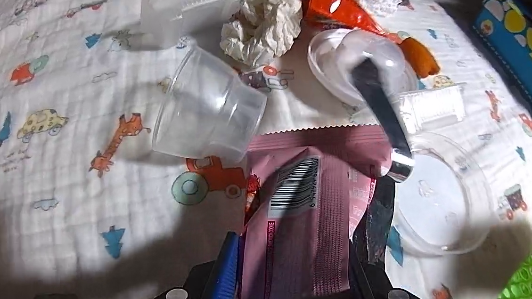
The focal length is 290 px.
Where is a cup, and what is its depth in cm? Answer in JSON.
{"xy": [211, 114], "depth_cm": 13.7}
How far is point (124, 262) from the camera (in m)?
0.138
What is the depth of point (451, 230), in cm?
18.8
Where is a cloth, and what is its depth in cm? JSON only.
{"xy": [62, 201], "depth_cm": 14.1}
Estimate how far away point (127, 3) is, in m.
0.222
